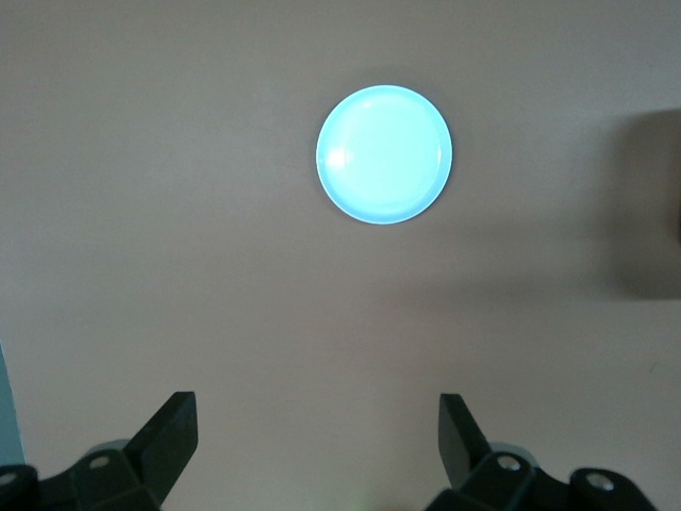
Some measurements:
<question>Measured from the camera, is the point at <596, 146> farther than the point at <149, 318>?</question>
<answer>no</answer>
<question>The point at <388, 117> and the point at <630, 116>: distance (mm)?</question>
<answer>approximately 319 mm</answer>
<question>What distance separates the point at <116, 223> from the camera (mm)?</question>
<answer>approximately 635 mm</answer>
